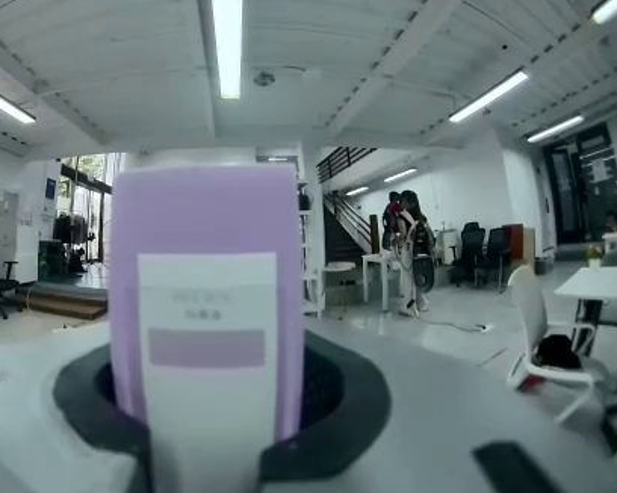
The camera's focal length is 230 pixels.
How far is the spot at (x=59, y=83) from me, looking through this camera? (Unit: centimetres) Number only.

104.7

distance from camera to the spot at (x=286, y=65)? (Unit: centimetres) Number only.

192.8

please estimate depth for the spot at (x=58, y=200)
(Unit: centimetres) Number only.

277.9

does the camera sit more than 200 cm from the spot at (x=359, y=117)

Yep

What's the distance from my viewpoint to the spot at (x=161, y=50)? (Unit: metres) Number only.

1.274

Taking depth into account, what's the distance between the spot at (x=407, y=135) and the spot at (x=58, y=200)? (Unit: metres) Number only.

7.268

